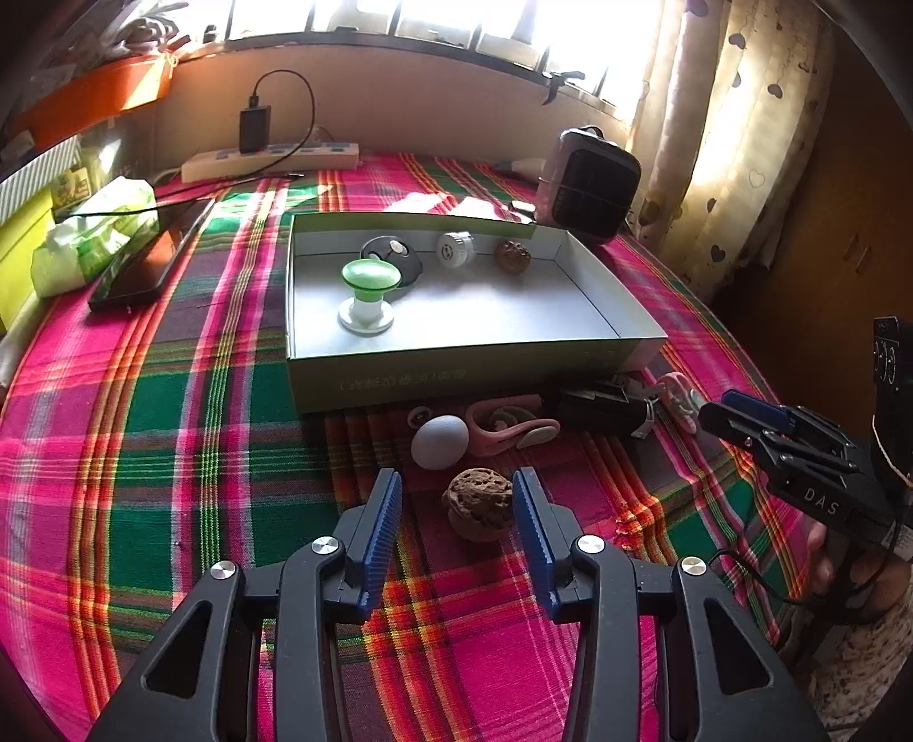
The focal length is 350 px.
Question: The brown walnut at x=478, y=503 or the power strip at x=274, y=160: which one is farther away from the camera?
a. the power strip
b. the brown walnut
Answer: a

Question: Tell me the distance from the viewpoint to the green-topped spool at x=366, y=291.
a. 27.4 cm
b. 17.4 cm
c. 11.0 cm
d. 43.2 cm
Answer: b

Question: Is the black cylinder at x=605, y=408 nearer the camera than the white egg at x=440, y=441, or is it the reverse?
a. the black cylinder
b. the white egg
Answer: b

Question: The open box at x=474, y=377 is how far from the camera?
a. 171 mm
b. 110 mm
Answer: a

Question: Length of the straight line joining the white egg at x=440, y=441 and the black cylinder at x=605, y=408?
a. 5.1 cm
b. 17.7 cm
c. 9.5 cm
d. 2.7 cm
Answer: c

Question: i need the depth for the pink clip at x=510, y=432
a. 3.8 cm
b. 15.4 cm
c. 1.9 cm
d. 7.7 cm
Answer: b

